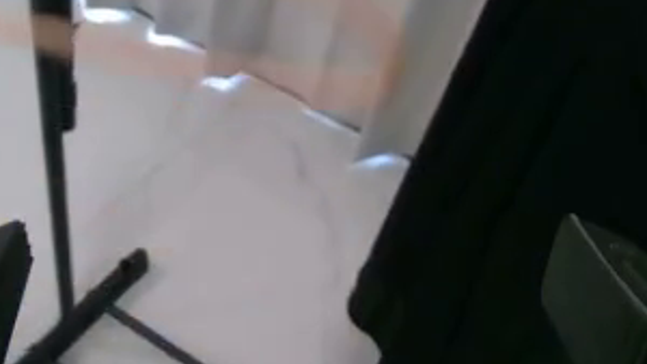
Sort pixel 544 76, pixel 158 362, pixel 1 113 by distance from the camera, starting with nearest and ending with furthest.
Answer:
pixel 544 76 → pixel 158 362 → pixel 1 113

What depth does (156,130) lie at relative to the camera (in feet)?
4.97

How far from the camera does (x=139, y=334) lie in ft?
3.82

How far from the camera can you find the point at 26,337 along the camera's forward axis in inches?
43.59

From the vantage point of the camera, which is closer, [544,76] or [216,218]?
[544,76]

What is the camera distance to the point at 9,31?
63.74 inches

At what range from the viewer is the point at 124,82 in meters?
1.59

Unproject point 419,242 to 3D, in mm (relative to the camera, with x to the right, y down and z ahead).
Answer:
(89, 59, 675)

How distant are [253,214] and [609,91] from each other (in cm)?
101.9

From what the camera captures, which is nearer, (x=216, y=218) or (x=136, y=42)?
(x=216, y=218)

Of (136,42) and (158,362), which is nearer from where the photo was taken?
(158,362)

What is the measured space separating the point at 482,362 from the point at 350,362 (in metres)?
0.70

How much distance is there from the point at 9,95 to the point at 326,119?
711 millimetres

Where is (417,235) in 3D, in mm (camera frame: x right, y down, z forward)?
(88, 53, 684)

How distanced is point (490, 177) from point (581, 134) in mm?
96

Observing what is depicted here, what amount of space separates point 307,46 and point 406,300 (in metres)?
1.03

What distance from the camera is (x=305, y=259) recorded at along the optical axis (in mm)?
1369

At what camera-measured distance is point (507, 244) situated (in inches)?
20.59

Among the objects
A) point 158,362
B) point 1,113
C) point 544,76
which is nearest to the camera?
point 544,76

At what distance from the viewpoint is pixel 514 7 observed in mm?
557

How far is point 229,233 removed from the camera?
136.7 cm

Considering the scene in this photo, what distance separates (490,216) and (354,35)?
1037mm

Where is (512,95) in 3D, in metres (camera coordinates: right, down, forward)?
(0.138, -0.062, 0.548)
